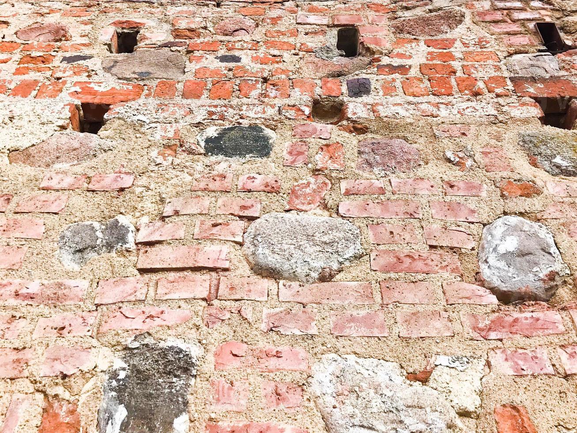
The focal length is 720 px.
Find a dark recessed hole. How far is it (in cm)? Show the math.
Location: (552, 37)
Endpoints: (539, 22), (562, 51)
Span in the image = √((562 − 539)² + (51 − 22)²) = 37 px
Real span ≈ 15.4 cm
Depth = focal length × real span ÷ span in the image = 720 × 15.4 ÷ 37 = 299.7 cm
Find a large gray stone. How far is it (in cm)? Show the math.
Location: (301, 246)
Endpoints: (243, 248), (361, 246)
Span in the image = √((361 − 243)² + (248 − 246)²) = 118 px
Real span ≈ 37.2 cm
Depth = focal length × real span ÷ span in the image = 720 × 37.2 ÷ 118 = 227.0 cm
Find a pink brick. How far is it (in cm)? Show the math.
Location: (513, 325)
Endpoints: (463, 326), (562, 323)
Span in the image = √((562 − 463)² + (326 − 323)²) = 99 px
Real span ≈ 29.1 cm
Depth = focal length × real span ÷ span in the image = 720 × 29.1 ÷ 99 = 211.6 cm
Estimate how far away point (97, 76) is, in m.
2.825
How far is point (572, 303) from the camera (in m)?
2.146
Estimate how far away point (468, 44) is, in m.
2.914
